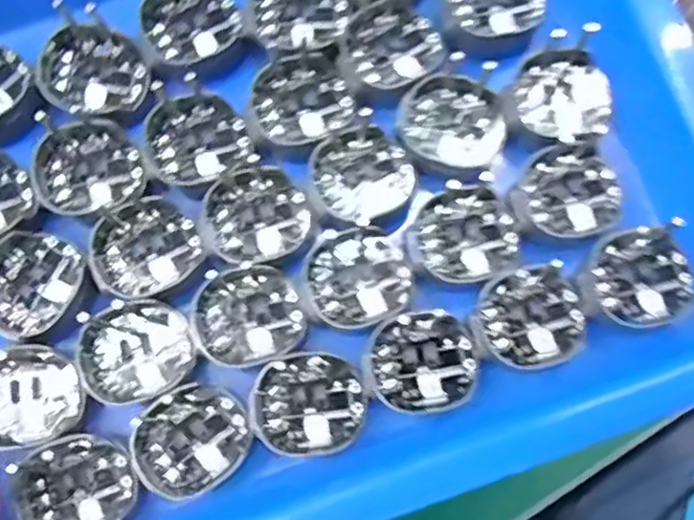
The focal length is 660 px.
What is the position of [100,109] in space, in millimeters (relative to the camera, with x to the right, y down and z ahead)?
(-68, -41, 183)

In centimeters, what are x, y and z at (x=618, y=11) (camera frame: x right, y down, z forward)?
(7.1, -6.5, 17.2)

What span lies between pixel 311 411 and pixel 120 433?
0.048 metres

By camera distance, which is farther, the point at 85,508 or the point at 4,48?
the point at 4,48

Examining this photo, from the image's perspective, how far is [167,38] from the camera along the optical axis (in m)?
0.187

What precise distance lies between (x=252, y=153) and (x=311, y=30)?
0.040 metres

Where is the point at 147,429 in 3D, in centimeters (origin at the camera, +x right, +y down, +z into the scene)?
(-5.0, 4.3, 16.6)

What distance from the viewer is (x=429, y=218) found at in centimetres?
17.5

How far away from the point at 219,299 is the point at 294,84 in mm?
63

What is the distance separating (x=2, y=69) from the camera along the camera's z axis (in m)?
0.186

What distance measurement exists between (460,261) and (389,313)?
0.023 meters

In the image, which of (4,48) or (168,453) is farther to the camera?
(4,48)

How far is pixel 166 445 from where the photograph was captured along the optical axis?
0.164 meters

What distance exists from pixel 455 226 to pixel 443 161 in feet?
0.061

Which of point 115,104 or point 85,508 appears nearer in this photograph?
point 85,508

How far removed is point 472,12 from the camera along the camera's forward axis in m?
0.187

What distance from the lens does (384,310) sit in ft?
0.557

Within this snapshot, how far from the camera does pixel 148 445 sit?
16.4 centimetres

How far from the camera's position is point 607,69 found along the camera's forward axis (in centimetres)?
17.7

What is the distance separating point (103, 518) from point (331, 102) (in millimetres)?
123

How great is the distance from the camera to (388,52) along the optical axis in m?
0.187
